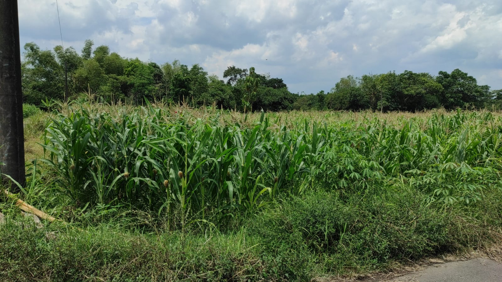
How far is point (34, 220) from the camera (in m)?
3.109
